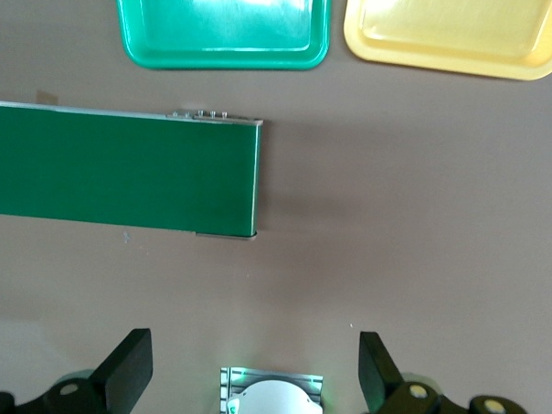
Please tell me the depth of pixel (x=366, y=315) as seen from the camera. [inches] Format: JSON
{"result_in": 23.8}
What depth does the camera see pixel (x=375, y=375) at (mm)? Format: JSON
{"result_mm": 120}
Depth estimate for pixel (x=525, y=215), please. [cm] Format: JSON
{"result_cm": 51.5}
